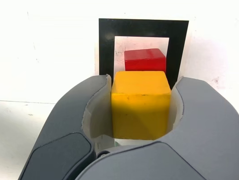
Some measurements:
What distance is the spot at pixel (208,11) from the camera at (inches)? That's 7.4 inches.
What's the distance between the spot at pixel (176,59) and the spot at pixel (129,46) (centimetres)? Approximately 5.7 centimetres.
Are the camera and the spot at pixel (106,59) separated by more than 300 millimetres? no
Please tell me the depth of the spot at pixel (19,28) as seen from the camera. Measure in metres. I'd estimate 0.195 metres.
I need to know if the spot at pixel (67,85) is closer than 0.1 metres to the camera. no
